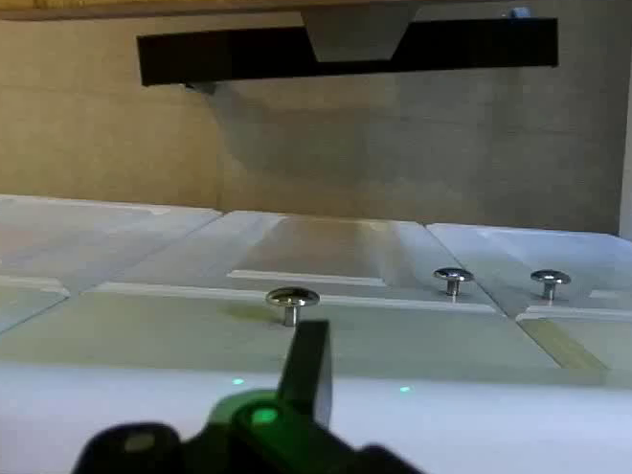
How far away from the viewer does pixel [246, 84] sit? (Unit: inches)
~46.4 inches
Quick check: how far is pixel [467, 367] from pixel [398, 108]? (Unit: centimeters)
~89.9 centimeters
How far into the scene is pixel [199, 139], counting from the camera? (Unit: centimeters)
~119.1 centimeters
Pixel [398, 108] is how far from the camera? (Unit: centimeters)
~117.9 centimeters
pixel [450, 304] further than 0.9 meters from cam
no
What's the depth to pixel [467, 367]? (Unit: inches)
~12.8 inches
